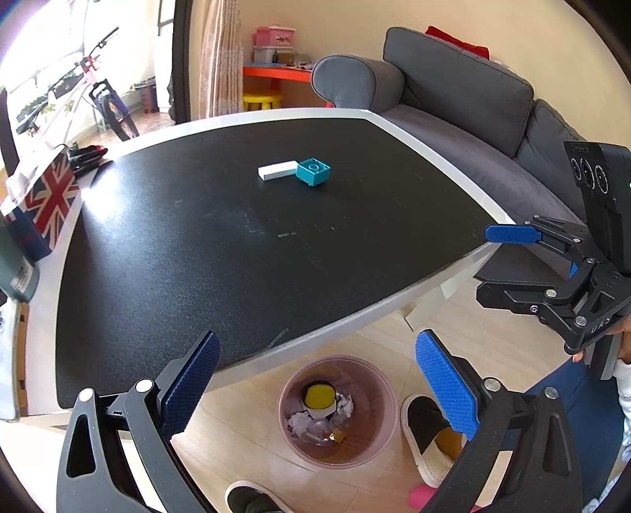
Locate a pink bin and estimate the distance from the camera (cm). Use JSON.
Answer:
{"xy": [337, 410], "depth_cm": 51.8}

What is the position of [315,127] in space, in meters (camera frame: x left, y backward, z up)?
(0.006, -0.445, 0.291)

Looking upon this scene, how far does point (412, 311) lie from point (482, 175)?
476 millimetres

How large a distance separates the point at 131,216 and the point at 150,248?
7.6 cm

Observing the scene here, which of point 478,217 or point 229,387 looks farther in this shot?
point 229,387

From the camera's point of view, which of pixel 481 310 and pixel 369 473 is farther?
pixel 481 310

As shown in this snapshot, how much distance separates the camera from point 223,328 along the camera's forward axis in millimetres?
174

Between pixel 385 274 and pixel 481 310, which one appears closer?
pixel 385 274

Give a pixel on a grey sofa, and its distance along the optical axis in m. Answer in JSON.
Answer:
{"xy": [465, 106], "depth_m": 0.792}

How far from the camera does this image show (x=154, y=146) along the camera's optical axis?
1.132 ft

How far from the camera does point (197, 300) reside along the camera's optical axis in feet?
0.60

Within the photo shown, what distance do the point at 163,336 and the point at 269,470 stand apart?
0.49m

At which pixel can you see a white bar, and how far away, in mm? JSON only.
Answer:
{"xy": [277, 171], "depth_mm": 297}

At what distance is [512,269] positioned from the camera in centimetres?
75.7

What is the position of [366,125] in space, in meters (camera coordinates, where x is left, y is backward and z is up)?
(-0.118, -0.511, 0.348)

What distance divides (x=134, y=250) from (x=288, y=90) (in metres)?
1.74

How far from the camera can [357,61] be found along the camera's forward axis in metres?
0.53

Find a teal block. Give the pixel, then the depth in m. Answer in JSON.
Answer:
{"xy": [313, 171], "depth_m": 0.292}

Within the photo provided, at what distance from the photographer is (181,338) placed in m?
0.16

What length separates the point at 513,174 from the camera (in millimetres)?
637

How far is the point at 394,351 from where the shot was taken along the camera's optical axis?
651 millimetres
